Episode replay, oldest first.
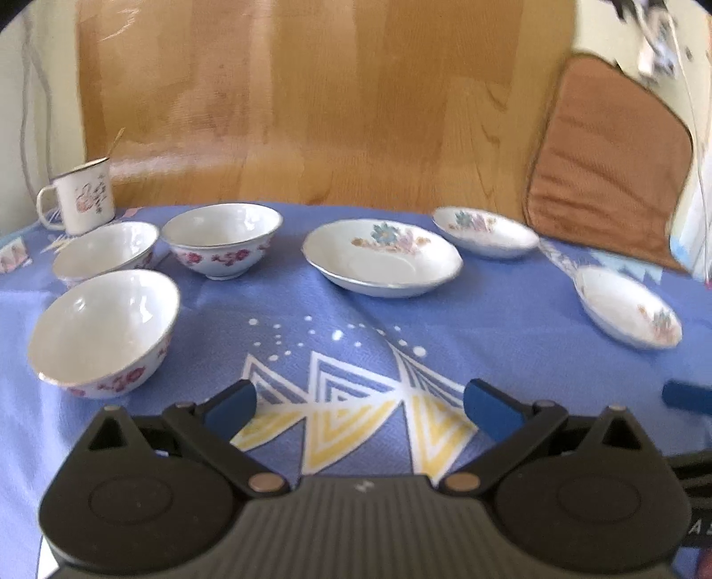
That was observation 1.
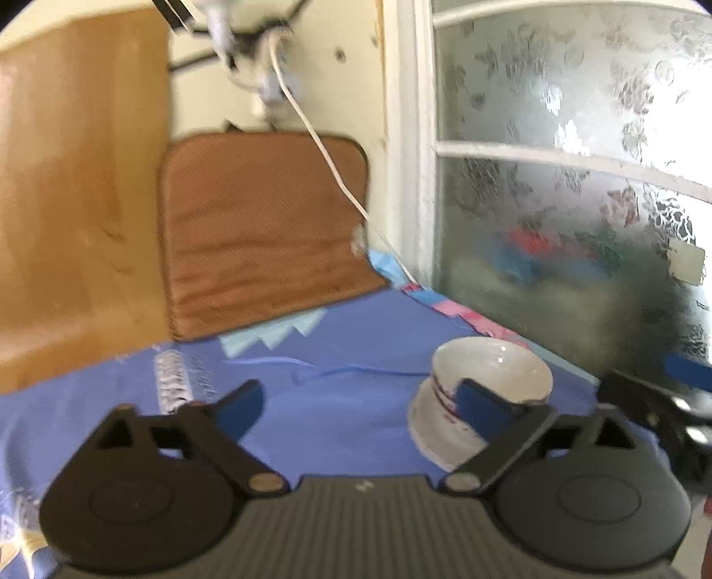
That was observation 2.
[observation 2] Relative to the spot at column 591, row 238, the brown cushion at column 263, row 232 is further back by 11.7 centimetres.
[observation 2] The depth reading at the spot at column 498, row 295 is 58.2 centimetres.
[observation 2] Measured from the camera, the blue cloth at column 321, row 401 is 29.4 centimetres away.
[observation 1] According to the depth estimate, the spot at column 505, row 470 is 6.1 centimetres from the camera.
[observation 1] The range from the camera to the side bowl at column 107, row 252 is 20.8 centimetres.
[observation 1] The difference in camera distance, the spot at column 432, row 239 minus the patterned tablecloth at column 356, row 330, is 8.8 centimetres.
